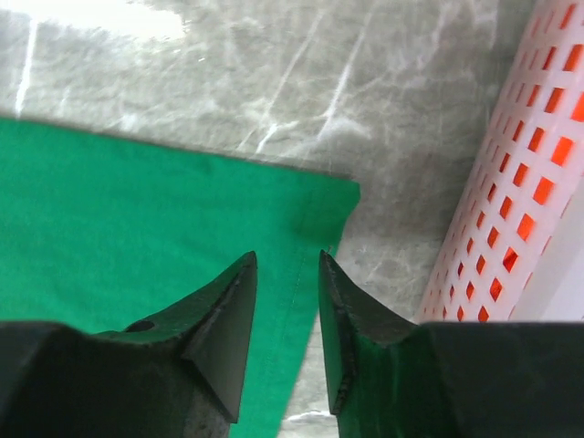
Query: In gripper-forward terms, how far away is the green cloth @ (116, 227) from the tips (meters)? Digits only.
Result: 0.024
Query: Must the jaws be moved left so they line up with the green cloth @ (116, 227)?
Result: yes
